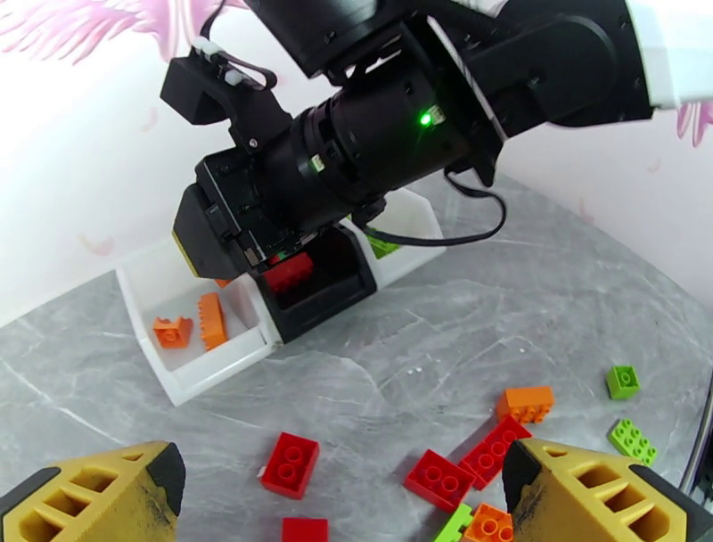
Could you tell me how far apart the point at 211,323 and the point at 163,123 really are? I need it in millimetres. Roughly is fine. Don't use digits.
three hundred twelve millimetres

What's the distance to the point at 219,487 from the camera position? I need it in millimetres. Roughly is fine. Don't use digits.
two hundred sixty-two millimetres

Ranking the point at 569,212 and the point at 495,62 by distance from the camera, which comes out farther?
the point at 569,212

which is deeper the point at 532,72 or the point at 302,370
the point at 302,370

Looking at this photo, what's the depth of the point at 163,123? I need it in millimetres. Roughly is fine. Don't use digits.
four hundred fifty-one millimetres

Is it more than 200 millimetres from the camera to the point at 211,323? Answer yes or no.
yes

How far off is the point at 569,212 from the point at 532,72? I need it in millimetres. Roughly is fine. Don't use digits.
six hundred twenty-nine millimetres

